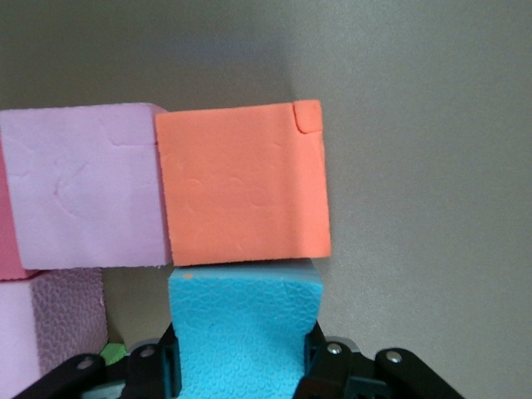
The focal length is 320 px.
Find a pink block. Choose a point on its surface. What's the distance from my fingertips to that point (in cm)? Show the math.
Where the fingertips would meet: pixel (246, 318), depth ≈ 16.4 cm
Pink block: pixel (81, 164), depth ≈ 12.1 cm
Forward = object depth - fingertip depth = 12.1 - 16.4 = -4.3 cm
Right of the fingertips ≈ -6.0 cm
Down from the fingertips ≈ -7.4 cm
Total distance = sqrt(forward^2 + right^2 + down^2) = sqrt((-4.3)^2 + (-6.0)^2 + (-7.4)^2) = 10.5 cm
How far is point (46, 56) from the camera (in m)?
0.18
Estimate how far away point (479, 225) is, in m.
0.18
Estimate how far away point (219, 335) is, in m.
0.12
